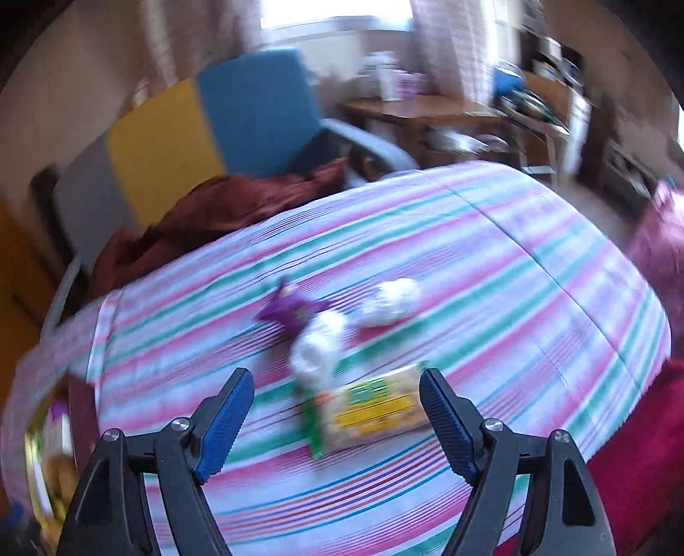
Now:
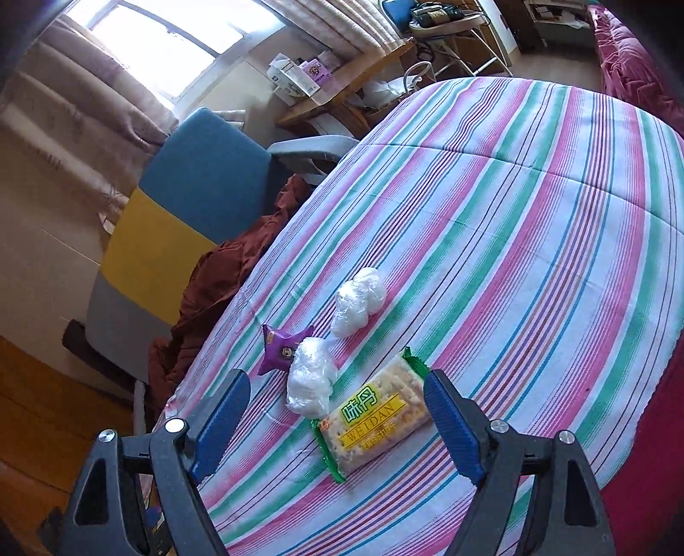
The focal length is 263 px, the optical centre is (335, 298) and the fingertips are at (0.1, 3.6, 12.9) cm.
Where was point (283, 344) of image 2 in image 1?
[299, 305]
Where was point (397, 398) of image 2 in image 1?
[406, 398]
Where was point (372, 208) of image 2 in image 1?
[419, 233]
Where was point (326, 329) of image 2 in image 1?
[343, 310]
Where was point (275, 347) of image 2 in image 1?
[289, 303]
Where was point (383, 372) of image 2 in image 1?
[401, 371]
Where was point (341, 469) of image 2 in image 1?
[325, 446]
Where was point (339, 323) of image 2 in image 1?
[375, 313]
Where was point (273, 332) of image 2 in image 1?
[291, 288]
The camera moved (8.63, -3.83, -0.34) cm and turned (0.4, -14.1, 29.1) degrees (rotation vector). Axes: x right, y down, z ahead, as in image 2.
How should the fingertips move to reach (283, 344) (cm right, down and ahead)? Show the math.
In image 1: (299, 305)
Lens distortion: small
Corrected for the turn = (299, 305) rotated by (-0.4, 14.1, -29.1) degrees = (370, 307)
Disparity in x = 370 - 283 = 87 px
Pixels from centre = 370 - 335 = 35 px
Depth = (focal length * move right - pixels from centre * move ahead) / disparity = (263 * 8.63 - 35 * (-0.34)) / 87 = (2269.69 - (-11.9)) / 87 = 2281.59 / 87 = 26.2 cm
Right of the camera ≈ -5.4 cm
Down from the camera ≈ 4.7 cm
From the fingertips = (right, down, depth) - fingertips = (-5.4, 4.7, 26.2) - (0.1, 3.6, 12.9) = (-5.5, 1.1, 13.3) cm
Would closing now pinch that exact spot? no
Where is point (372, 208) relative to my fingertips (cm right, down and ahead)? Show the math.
In image 1: (419, 233)
Lens distortion: small
Corrected for the turn = (419, 233) rotated by (-0.4, 14.1, -29.1) degrees = (446, 176)
Disparity in x = 446 - 372 = 74 px
Pixels from centre = 446 - 335 = 111 px
Depth = (focal length * move right - pixels from centre * move ahead) / disparity = (263 * 8.63 - 111 * (-0.34)) / 74 = (2269.69 - (-37.74)) / 74 = 2307.43 / 74 = 31.2 cm
Right of the camera ≈ 4.5 cm
Down from the camera ≈ -11.3 cm
From the fingertips = (right, down, depth) - fingertips = (4.5, -11.3, 31.2) - (0.1, 3.6, 12.9) = (4.4, -14.9, 18.3) cm
Would closing now pinch that exact spot? no
